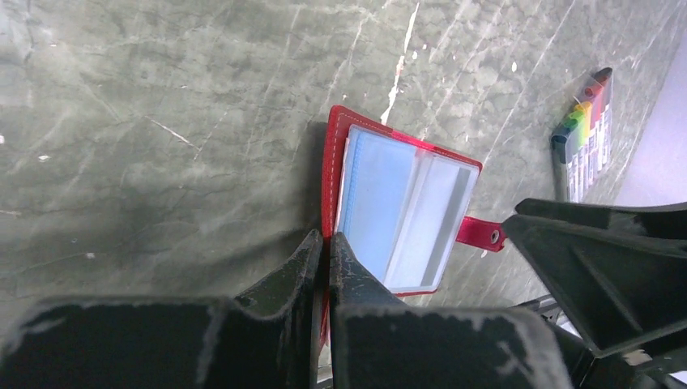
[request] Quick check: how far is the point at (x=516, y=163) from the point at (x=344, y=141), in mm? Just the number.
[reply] 221
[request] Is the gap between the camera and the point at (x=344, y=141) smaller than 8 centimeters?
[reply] No.
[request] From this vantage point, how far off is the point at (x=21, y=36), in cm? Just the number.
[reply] 9.5
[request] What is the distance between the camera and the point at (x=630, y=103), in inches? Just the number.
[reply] 18.6
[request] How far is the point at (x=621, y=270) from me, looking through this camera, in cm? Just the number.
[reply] 17.3
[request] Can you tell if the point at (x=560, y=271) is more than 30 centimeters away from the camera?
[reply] No.
